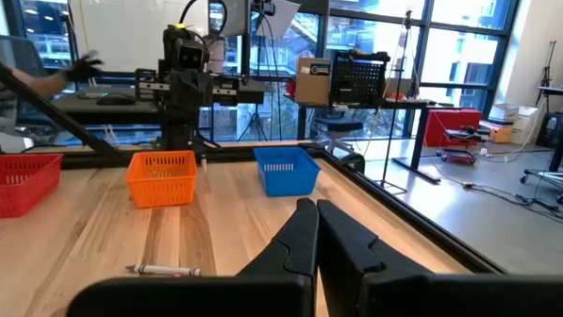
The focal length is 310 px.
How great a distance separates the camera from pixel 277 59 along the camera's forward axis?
11.882 ft

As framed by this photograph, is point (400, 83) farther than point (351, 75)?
Yes

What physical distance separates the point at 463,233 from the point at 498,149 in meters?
3.068

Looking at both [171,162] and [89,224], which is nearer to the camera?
[89,224]

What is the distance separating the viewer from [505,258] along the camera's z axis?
1930mm

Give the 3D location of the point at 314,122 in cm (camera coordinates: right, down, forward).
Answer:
(37.6, -41.0, 343.7)

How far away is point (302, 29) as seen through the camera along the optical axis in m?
3.609

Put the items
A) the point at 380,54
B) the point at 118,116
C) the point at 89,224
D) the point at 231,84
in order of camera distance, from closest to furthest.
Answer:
the point at 89,224
the point at 231,84
the point at 118,116
the point at 380,54

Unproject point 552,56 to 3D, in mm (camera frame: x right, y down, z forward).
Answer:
(4194, -1587, 4552)

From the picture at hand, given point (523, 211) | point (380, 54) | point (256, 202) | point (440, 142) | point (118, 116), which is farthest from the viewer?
point (440, 142)

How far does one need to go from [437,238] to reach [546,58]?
5866 millimetres

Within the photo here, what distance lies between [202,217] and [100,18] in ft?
8.656

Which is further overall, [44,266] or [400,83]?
[400,83]

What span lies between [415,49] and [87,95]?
426.0cm

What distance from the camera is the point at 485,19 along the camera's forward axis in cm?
435.3

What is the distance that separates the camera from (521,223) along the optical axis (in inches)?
94.41

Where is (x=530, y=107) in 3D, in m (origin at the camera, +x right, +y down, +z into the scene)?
(4.021, -0.831, 4.746)

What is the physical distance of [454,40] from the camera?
4351 mm

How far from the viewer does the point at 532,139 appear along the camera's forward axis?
489.2 centimetres

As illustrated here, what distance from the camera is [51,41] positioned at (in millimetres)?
2729

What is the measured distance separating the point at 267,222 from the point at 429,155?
13.499ft

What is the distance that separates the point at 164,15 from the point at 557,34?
5.543m

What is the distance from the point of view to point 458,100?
15.484 ft
